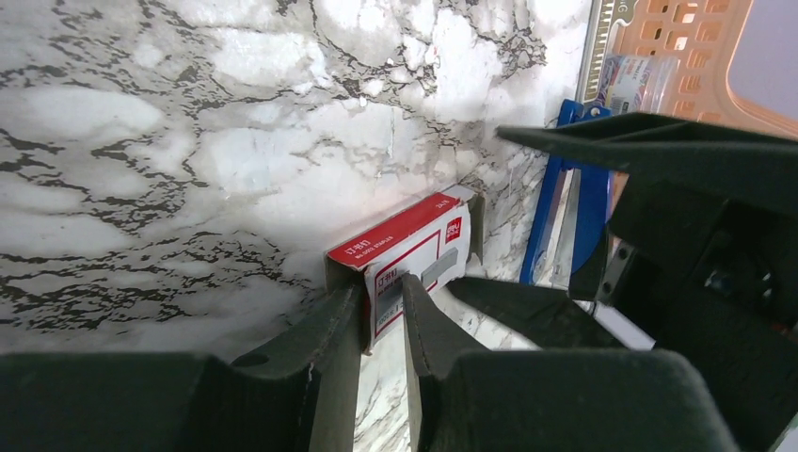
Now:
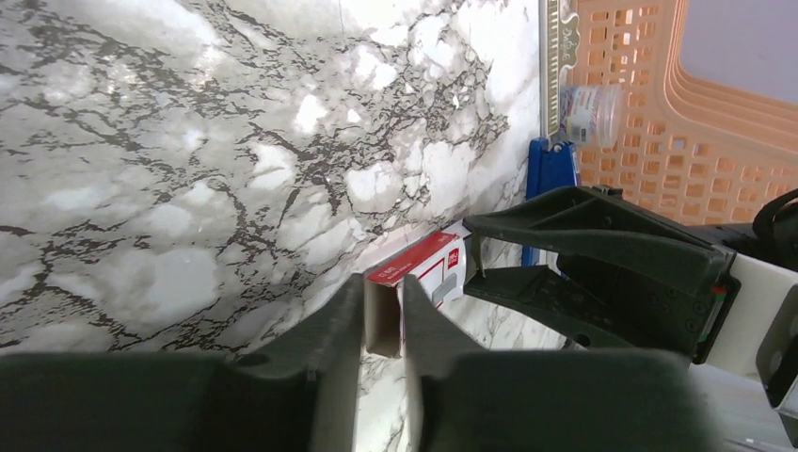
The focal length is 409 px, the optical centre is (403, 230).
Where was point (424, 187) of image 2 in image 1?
[431, 69]
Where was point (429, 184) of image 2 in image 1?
[438, 68]
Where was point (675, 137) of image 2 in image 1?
hidden
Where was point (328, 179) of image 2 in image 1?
out of view
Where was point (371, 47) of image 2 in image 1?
out of view
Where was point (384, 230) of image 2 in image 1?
[362, 93]
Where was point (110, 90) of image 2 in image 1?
out of view
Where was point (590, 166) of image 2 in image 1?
hidden
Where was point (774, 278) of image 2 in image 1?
out of view
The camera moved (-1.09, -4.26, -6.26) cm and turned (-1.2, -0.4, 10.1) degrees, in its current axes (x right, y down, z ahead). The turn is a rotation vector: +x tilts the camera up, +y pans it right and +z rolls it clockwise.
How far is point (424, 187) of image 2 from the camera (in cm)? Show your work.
Same point in image 1: (431, 69)
Lens distortion: small
With the camera's turn undone = (431, 69) rotated by (1.2, 0.4, -10.1) degrees = (404, 56)
Shift in y = 56 − 187 = -131 px
Pixels from centre = 56 − 230 = -174 px
Depth = (focal length × move down − pixels from centre × move ahead) ÷ shift = (409 × (-4.26) − (-174) × (-6.26)) ÷ (-131) = (-1742.34 − 1089.24) ÷ (-131) = -2831.58 ÷ (-131) = 21.6 cm
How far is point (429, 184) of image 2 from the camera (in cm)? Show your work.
Same point in image 1: (438, 68)
Lens distortion: small
With the camera's turn undone = (438, 68) rotated by (1.2, 0.4, -10.1) degrees = (411, 54)
Shift in y = 54 − 184 = -130 px
Pixels from centre = 54 − 230 = -176 px
Depth = (focal length × move down − pixels from centre × move ahead) ÷ shift = (409 × (-4.26) − (-176) × (-6.26)) ÷ (-130) = (-1742.34 − 1101.76) ÷ (-130) = -2844.1 ÷ (-130) = 21.9 cm
